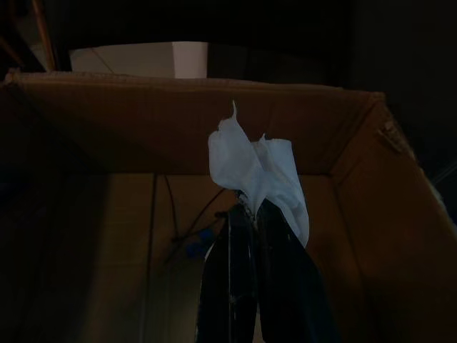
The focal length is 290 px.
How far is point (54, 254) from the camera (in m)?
0.343
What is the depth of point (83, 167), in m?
0.387
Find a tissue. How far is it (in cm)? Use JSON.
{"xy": [257, 175], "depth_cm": 11.3}
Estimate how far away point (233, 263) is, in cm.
7.2
